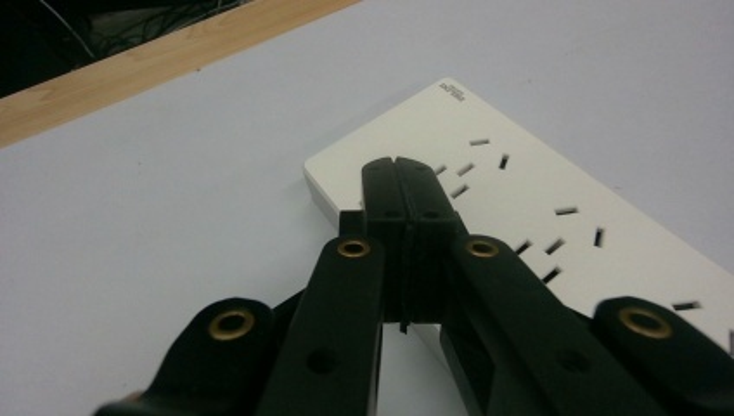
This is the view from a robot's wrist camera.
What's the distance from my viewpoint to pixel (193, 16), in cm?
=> 169.9 cm.
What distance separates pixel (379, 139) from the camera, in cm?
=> 17.5 cm.
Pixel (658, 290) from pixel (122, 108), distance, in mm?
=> 307 mm.
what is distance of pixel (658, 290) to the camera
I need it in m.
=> 0.122 m.
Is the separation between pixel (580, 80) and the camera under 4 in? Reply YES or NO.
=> NO.
